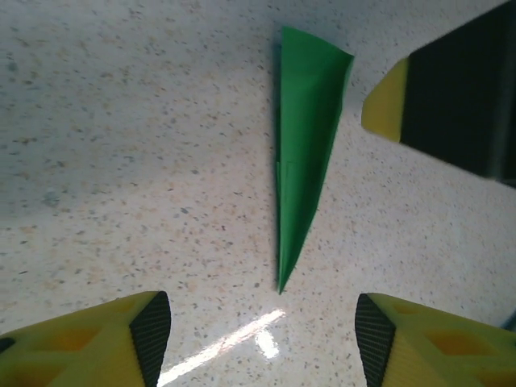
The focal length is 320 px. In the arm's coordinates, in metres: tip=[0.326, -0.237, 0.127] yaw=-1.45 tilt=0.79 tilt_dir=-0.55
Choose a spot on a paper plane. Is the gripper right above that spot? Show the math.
Paper plane: at (305, 153)
Spot straight below the gripper: (163, 267)
Gap right in the image ≈ 0.107 m
Gap up in the image ≈ 0.083 m
Image right, in the arm's axes = (cos(yaw), sin(yaw)) = (cos(-1.45), sin(-1.45)) = (0.121, -0.993)
Image up, in the arm's axes = (-sin(yaw), cos(yaw)) = (0.993, 0.121)
Move = gap right * image right + gap up * image up = 0.107 * (0.121, -0.993) + 0.083 * (0.993, 0.121) = (0.095, -0.096) m
Target = tip + move = (0.326, -0.237) + (0.095, -0.096) = (0.421, -0.333) m
Distance to move = sqrt(0.095^2 + (-0.096)^2) = 0.135 m
Lined up (within 0.02 m)? 0.135 >= 0.02, so no
